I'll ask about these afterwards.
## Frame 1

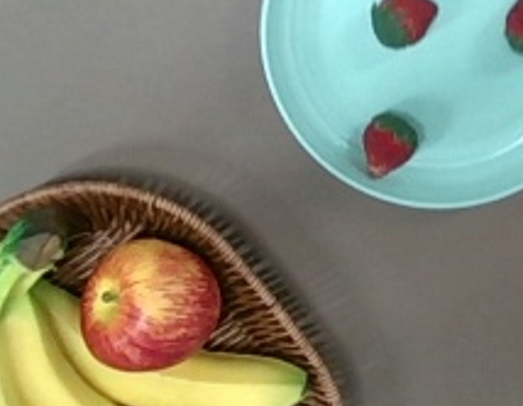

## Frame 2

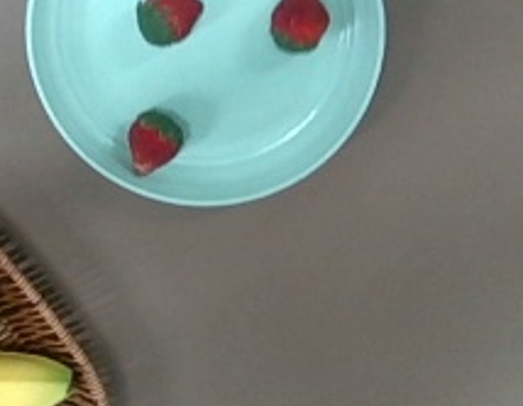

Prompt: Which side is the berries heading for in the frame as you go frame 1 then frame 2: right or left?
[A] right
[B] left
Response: [B]

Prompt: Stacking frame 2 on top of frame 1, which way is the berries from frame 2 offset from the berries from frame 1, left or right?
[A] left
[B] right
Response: [A]

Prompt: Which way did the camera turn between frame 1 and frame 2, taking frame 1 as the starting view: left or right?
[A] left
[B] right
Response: [B]

